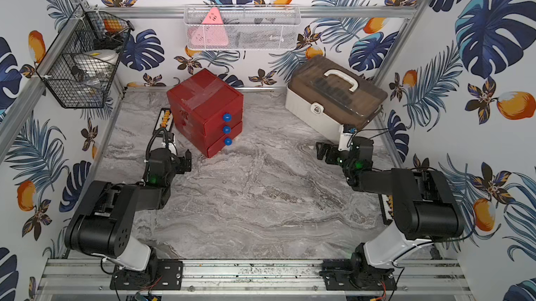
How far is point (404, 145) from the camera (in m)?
1.05
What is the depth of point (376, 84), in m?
1.20
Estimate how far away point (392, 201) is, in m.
0.53
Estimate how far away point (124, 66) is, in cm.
117.6
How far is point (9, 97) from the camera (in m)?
0.65
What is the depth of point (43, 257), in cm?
76.8
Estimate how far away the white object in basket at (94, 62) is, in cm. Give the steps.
Physical size ~ 13.2 cm
Edges: (72, 62), (117, 62)
Apparent size = 117 - 72 = 45 px
Focal length ~ 260 px
Distance from the camera = focal length * physical size / apparent size = 260 * 13.2 / 45 = 76.3 cm
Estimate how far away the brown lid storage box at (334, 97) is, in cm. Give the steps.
Physical size ~ 24.3 cm
Edges: (320, 125), (348, 69)
Apparent size = sqrt((348 - 320)**2 + (125 - 69)**2) = 63 px
Distance from the camera = focal length * physical size / apparent size = 260 * 24.3 / 63 = 100.3 cm
